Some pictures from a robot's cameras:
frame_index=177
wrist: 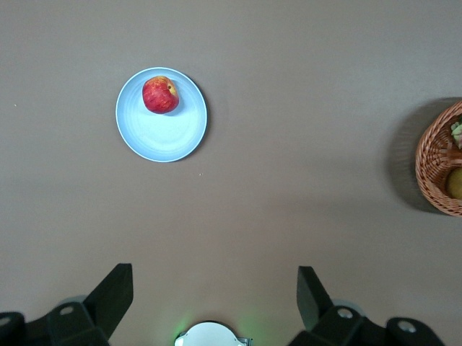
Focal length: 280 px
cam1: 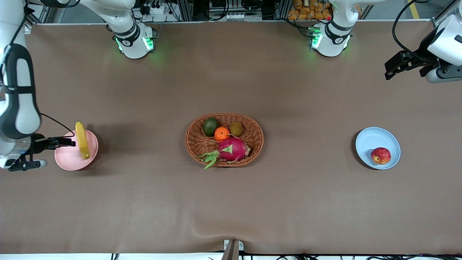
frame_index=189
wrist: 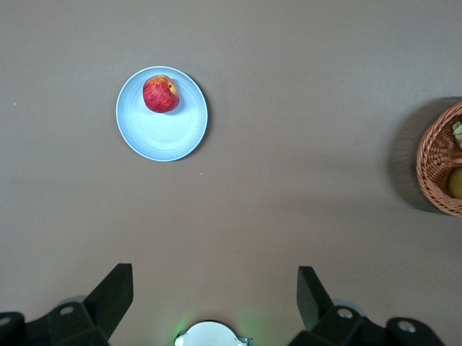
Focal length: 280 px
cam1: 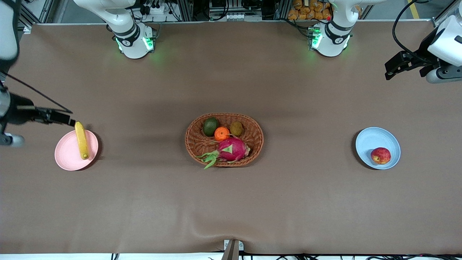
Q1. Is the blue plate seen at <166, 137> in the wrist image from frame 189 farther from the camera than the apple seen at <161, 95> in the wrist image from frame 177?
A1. Yes.

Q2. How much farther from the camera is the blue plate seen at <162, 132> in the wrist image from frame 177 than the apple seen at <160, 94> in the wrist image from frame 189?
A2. 11.5 cm.

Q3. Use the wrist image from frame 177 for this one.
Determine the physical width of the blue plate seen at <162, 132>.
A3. 20.0 cm.

